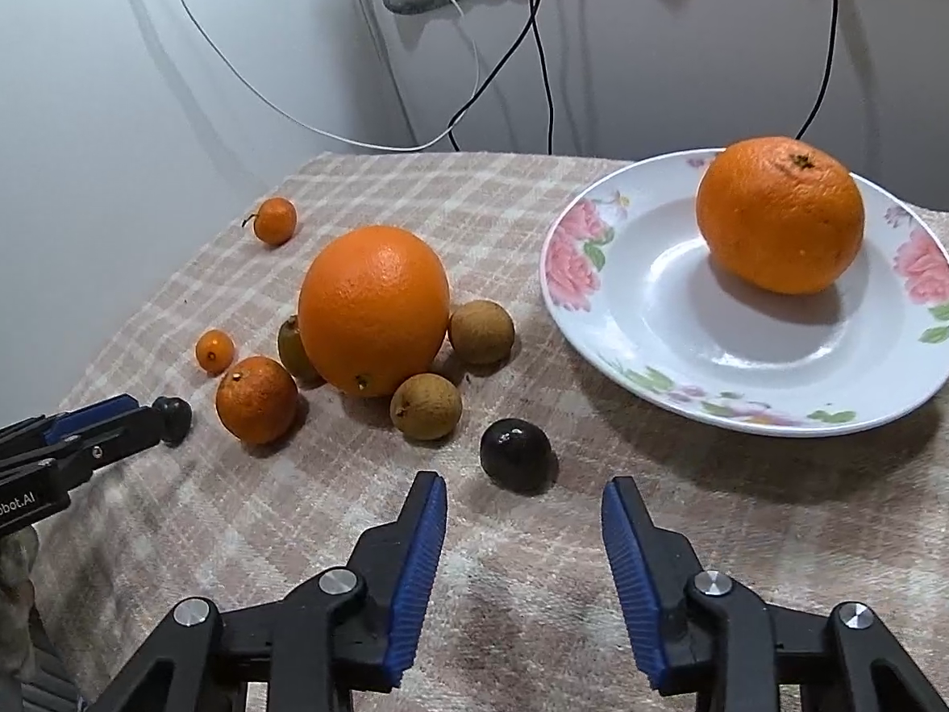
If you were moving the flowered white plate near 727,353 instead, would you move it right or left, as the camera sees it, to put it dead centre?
Left.
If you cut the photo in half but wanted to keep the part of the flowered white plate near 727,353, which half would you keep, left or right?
Right.
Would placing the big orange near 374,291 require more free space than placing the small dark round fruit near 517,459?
Yes.
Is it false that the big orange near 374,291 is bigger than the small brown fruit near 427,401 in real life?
No.
